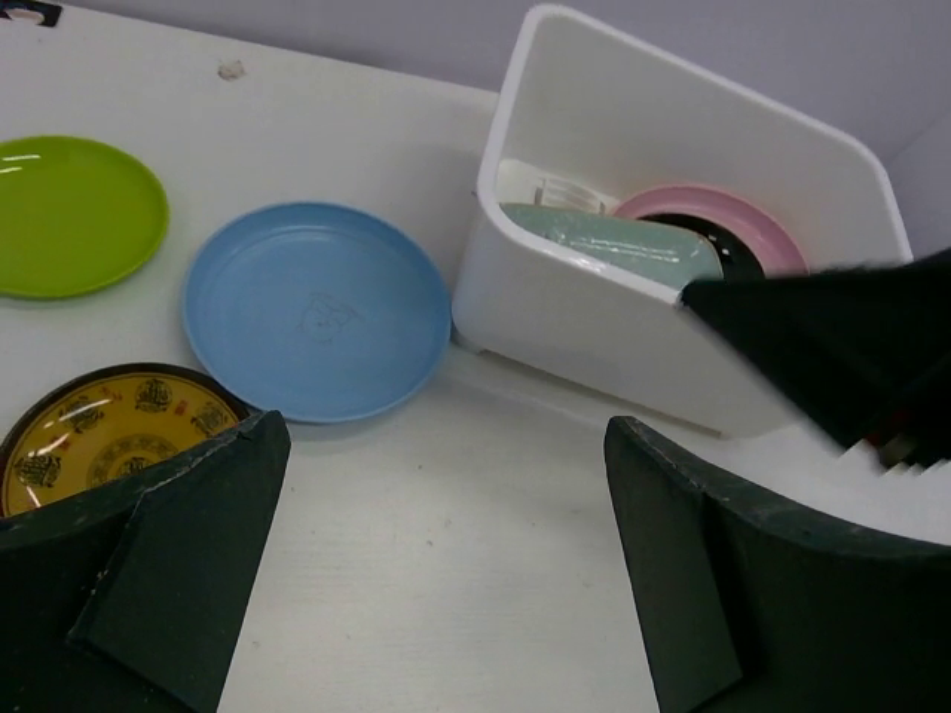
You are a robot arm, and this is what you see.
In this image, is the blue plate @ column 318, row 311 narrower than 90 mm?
No
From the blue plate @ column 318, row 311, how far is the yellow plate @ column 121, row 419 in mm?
158
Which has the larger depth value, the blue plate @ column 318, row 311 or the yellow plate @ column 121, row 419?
blue plate
